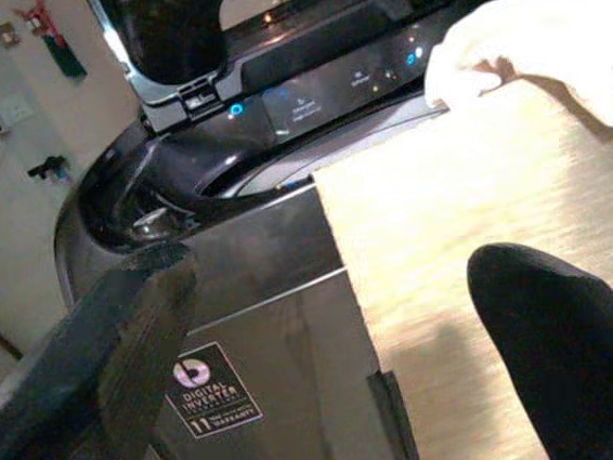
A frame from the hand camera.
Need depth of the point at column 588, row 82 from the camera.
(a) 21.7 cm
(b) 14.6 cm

a

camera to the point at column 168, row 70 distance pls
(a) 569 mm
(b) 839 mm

a

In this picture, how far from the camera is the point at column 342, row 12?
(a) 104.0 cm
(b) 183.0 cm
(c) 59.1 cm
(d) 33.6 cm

c

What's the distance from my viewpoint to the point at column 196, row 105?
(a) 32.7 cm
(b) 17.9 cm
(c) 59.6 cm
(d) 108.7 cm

c

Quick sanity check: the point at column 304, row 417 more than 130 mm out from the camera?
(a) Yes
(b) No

a

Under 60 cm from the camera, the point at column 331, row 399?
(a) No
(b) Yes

b

